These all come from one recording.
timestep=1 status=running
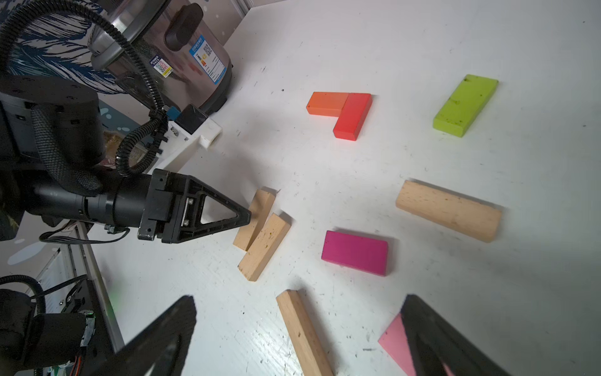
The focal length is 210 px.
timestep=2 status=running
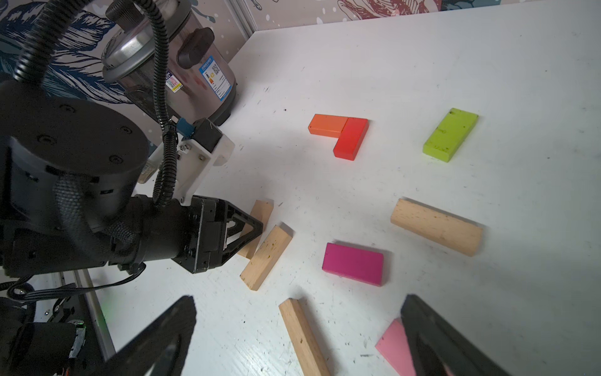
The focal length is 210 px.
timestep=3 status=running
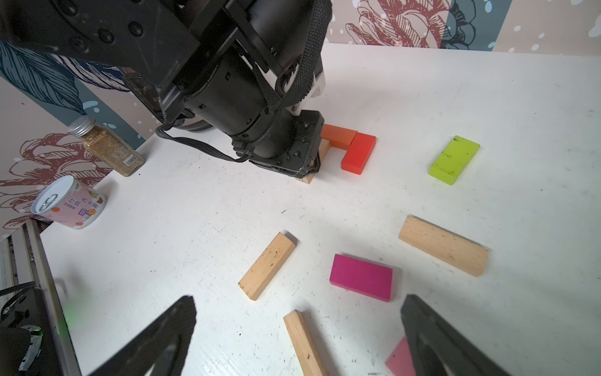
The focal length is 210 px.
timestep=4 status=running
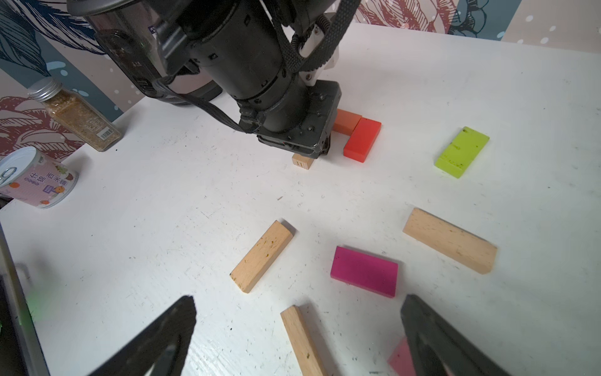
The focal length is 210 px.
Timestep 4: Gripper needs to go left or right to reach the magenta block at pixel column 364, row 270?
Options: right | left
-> right
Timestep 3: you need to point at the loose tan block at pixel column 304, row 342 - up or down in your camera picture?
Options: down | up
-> down
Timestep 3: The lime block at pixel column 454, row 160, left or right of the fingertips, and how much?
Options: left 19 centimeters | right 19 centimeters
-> right 19 centimeters
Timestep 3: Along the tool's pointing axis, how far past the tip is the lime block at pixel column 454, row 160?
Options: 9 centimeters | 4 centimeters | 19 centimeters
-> 19 centimeters
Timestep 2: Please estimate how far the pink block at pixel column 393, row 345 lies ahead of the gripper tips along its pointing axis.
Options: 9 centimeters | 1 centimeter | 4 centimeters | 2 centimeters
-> 4 centimeters
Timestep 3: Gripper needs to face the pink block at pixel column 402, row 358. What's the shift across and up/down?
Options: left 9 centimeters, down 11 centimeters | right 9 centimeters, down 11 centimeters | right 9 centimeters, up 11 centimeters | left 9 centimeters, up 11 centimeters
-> right 9 centimeters, down 11 centimeters
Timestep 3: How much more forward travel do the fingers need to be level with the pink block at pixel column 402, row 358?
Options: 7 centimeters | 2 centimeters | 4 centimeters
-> 4 centimeters
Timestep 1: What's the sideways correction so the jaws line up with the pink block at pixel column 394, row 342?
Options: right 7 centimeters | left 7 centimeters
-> right 7 centimeters
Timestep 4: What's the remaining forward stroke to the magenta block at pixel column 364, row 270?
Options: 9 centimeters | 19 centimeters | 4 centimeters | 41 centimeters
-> 9 centimeters
